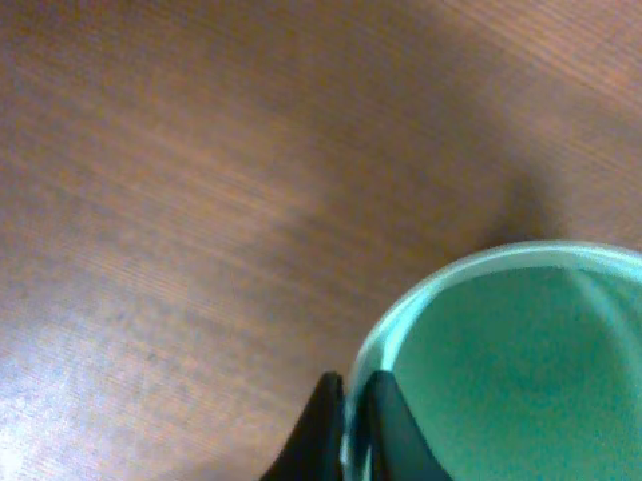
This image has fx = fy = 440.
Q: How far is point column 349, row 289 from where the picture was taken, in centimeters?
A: It's about 15.6cm away.
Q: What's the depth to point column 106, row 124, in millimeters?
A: I'd say 152mm.
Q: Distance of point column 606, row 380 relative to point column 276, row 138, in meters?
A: Just about 0.131m.
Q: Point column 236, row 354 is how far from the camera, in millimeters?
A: I'd say 164mm.
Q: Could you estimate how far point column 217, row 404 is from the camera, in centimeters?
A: Approximately 16.9cm.
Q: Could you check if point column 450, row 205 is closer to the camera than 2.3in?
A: no
